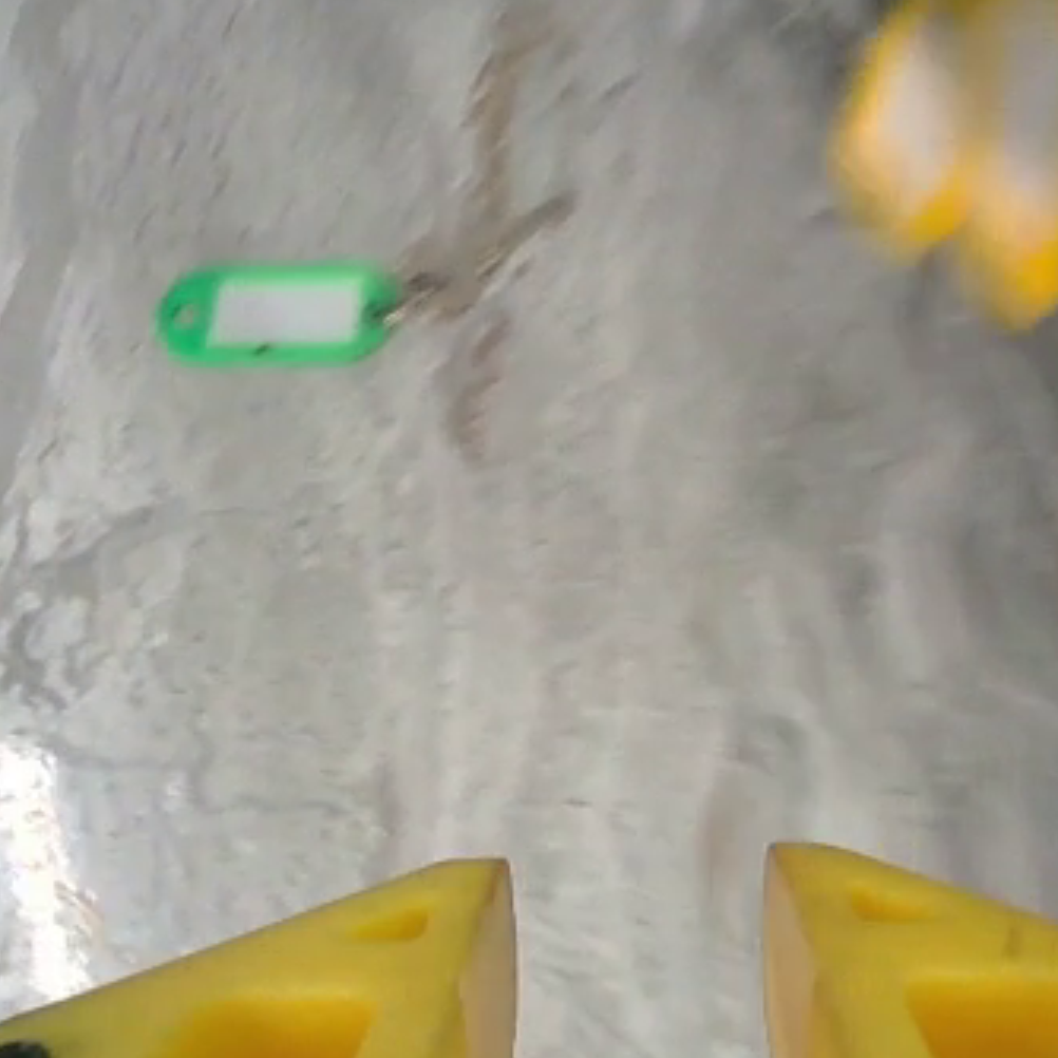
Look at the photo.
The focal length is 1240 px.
If the yellow keys at (x=989, y=131) rolls and bumps the green key at (x=277, y=312), does the green key at (x=277, y=312) get pushed right or left as the camera sees it? -> left
A sideways reach starts at the green key at (x=277, y=312) and ends at the yellow keys at (x=989, y=131). Which image direction is that, left or right? -> right
Which wording, farther from or closer to, turns 'the green key at (x=277, y=312) is ___ the lens than the yellow keys at (x=989, y=131)' into an incorrect statement? -> closer to
